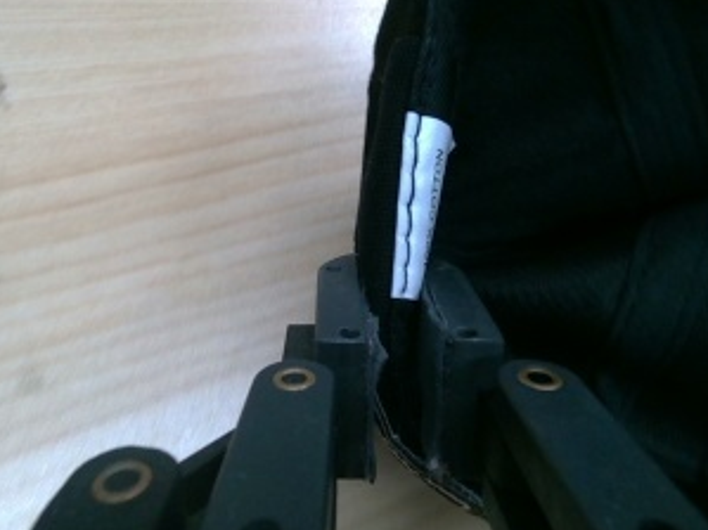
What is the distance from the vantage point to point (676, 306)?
0.091 m

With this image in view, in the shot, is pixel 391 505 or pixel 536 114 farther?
pixel 391 505

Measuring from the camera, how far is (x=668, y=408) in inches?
3.64

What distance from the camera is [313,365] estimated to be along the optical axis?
0.073 m

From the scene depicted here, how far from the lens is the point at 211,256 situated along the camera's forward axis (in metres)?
0.140

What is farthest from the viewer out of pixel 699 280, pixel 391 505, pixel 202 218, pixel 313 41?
pixel 313 41

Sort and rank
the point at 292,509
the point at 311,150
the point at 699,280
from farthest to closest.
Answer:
the point at 311,150 → the point at 699,280 → the point at 292,509

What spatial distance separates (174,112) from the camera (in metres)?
0.163

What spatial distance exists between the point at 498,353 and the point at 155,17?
0.177 m

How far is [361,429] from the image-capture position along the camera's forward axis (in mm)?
78

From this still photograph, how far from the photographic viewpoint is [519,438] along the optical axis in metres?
0.064

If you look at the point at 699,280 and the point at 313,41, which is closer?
the point at 699,280

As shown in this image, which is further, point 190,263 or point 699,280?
point 190,263

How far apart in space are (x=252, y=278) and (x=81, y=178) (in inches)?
2.32

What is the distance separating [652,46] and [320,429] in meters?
0.090

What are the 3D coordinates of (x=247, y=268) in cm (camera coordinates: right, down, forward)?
(-3.0, 0.1, 14.1)

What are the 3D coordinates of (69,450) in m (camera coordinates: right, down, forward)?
(-0.063, 0.041, 0.110)

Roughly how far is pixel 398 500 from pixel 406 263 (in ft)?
0.216

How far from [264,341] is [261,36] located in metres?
0.120

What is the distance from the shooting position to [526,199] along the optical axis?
101 mm

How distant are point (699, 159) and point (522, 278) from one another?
38 mm

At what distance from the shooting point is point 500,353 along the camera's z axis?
74 mm

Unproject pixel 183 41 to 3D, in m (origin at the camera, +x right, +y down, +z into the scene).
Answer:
(-0.061, -0.080, 0.180)
